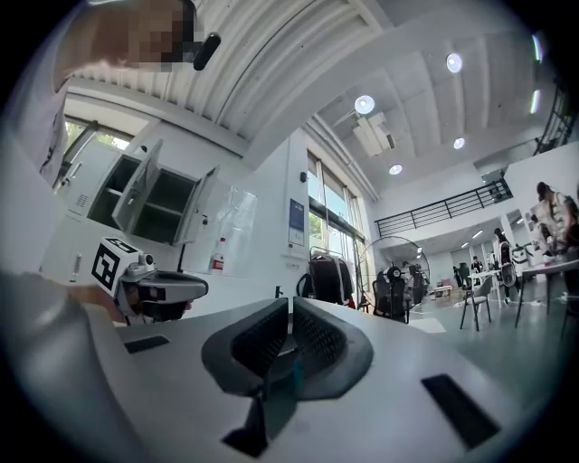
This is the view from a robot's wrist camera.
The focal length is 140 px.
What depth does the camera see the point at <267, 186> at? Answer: 1748 mm
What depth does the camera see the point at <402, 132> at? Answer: 3091 mm
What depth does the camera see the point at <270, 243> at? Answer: 1551 mm
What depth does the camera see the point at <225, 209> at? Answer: 923 mm
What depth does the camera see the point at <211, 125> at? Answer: 1229 mm
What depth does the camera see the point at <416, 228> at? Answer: 4064 mm
